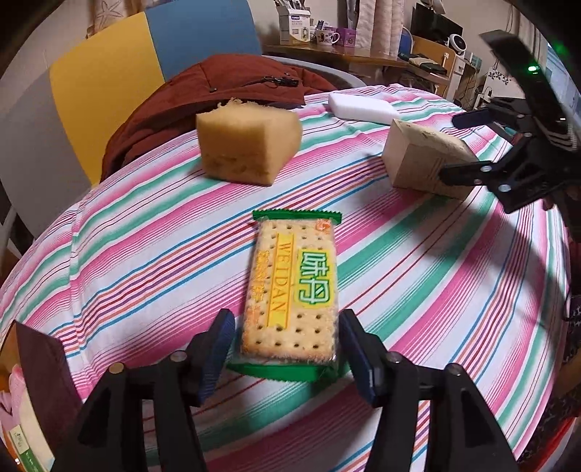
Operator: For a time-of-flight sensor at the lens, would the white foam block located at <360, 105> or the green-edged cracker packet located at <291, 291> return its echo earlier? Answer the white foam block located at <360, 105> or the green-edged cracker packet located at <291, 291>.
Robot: the green-edged cracker packet
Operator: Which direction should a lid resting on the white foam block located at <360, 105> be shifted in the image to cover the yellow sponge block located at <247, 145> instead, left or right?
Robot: left
